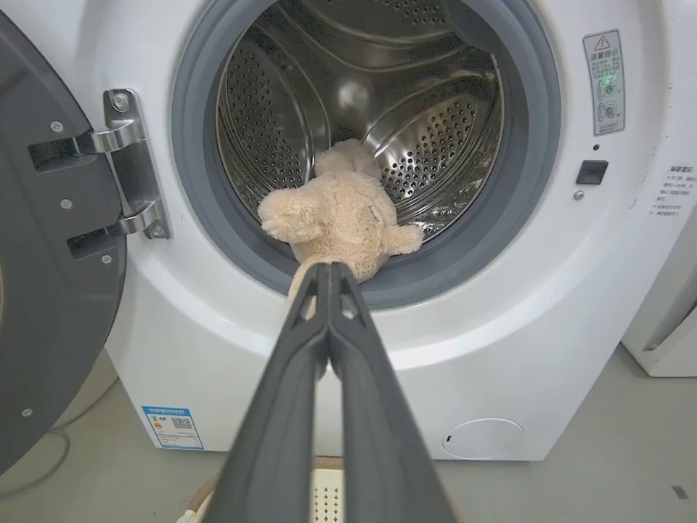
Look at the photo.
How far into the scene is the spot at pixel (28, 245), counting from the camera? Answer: roughly 25.1cm
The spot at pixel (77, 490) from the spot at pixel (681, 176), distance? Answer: roughly 85.4cm
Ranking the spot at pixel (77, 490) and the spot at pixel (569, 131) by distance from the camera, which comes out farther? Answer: the spot at pixel (77, 490)
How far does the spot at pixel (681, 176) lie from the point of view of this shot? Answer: roughly 30.2cm
